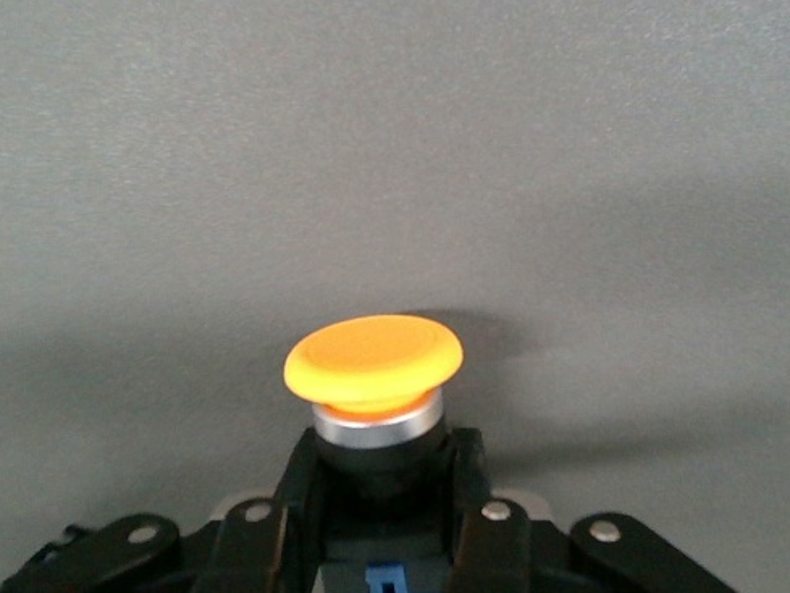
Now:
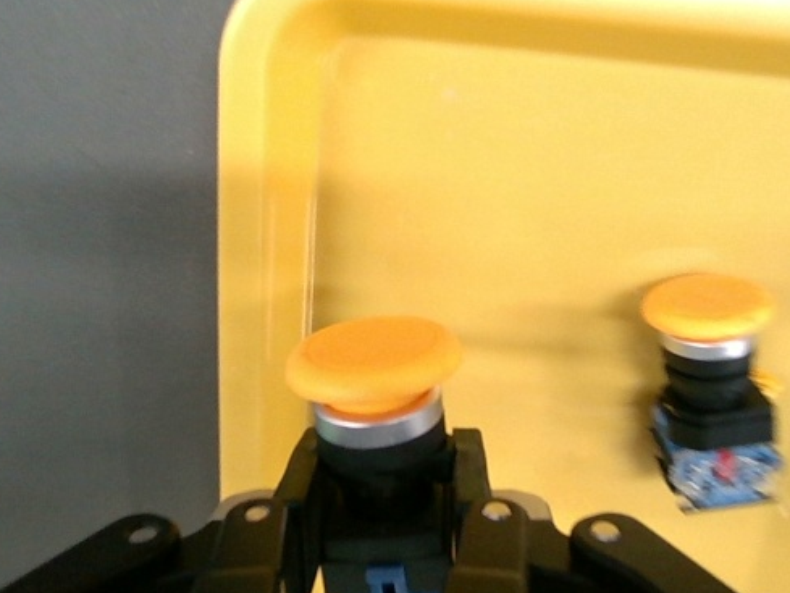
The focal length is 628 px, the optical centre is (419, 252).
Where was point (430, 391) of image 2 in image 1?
moved
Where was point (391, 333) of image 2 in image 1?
moved
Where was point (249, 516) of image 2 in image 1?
on the gripper
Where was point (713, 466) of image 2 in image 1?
out of view
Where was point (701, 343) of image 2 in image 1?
out of view
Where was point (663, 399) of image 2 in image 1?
out of view
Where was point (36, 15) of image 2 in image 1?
out of view
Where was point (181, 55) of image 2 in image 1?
out of view
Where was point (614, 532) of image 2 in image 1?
on the gripper
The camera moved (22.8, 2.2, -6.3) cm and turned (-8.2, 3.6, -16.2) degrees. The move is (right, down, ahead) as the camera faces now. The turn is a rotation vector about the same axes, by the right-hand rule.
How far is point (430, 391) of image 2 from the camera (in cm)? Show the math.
Same point in image 1: it moved, so can't triangulate
Estimated depth ≈ 14.1 cm
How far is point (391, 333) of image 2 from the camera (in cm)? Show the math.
Same point in image 1: it moved, so can't triangulate
Estimated depth ≈ 15.4 cm
